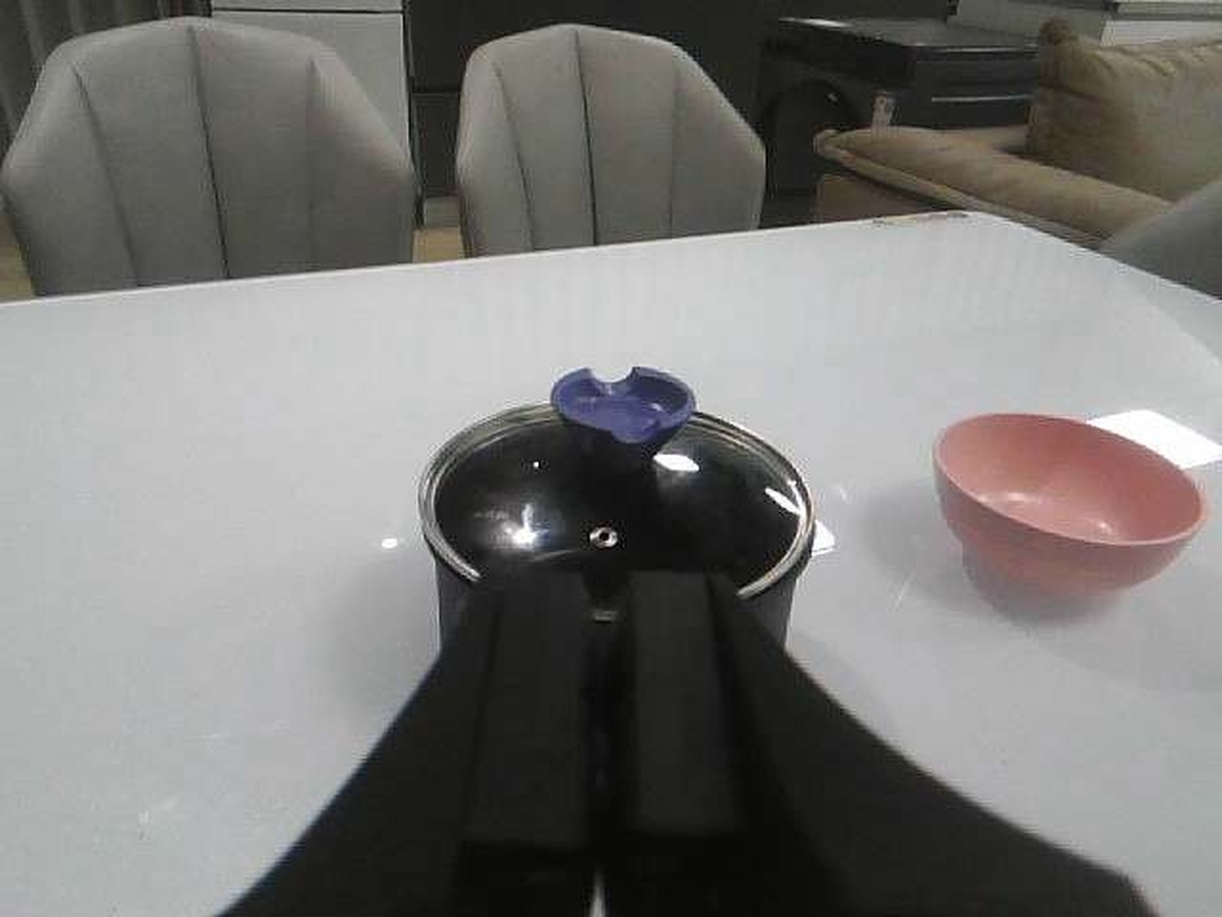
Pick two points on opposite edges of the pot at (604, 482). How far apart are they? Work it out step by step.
True size ≈ 16.7 cm
Opposite edges: (420, 502), (810, 504)
Size in the image = √((810 - 420)² + (504 - 502)²) = 390 px
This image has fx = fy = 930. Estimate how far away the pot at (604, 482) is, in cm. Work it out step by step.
Distance from the camera = focal length × true size / size in the image = 930 × 16.7 / 390 = 39.8 cm
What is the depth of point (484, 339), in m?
0.769
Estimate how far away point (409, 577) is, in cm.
49.1
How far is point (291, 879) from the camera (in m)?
0.064
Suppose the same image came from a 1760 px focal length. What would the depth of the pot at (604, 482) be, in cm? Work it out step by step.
Distance from the camera = focal length × true size / size in the image = 1760 × 16.7 / 390 = 75.4 cm
